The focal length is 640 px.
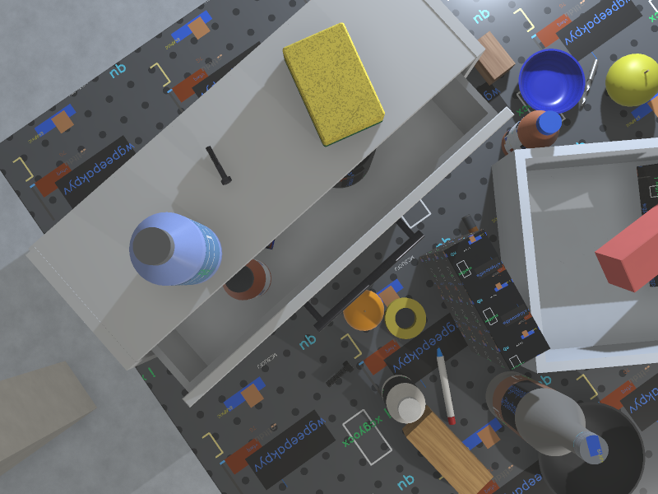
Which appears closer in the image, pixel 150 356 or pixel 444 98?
pixel 150 356

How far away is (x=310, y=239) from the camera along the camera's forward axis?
0.80m

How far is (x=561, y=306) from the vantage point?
96.4 centimetres

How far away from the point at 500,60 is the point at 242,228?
0.53 meters

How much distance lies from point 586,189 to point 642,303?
192 millimetres

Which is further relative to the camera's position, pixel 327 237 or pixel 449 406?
pixel 449 406

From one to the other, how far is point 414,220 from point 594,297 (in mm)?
297

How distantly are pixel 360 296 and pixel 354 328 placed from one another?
0.231 feet

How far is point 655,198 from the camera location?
0.93 m

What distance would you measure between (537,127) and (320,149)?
35.5cm

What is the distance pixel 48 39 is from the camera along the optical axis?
6.002 ft

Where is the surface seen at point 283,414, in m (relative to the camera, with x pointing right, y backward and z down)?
(-0.069, -0.958, 0.252)

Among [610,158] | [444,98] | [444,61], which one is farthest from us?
[610,158]

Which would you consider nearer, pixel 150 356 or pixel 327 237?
pixel 150 356

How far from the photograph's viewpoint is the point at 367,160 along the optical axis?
2.306ft

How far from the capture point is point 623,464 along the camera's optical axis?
0.94 m

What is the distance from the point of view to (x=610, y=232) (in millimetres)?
970

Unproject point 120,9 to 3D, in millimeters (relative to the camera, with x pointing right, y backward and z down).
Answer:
(-602, -1834, -685)

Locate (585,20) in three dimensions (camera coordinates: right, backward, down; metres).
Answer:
(0.399, -0.990, -0.352)

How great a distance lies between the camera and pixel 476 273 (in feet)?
2.50

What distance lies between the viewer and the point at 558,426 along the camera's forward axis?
72.3 centimetres

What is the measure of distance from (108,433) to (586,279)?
4.501 feet

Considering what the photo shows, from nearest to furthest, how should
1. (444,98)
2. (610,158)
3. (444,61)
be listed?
1. (444,61)
2. (444,98)
3. (610,158)
